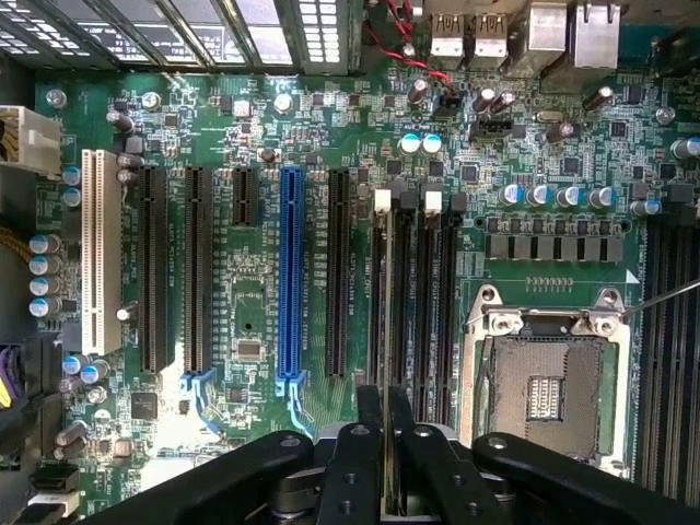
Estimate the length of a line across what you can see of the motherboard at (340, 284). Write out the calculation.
Actual size ≈ 26.5 cm
Endpoints: (56, 294), (643, 275)
Size in pixels = √((643 - 56)² + (294 - 275)²) = 587 px
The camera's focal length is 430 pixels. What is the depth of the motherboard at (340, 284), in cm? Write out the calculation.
Depth = focal length · actual size / size in pixels = 430 · 26.5 / 587 = 19.4 cm
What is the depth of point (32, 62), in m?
0.183
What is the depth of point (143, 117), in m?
0.190
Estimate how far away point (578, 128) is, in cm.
19.0
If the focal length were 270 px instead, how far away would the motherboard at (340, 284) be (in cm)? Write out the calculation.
Depth = focal length · actual size / size in pixels = 270 · 26.5 / 587 = 12.2 cm
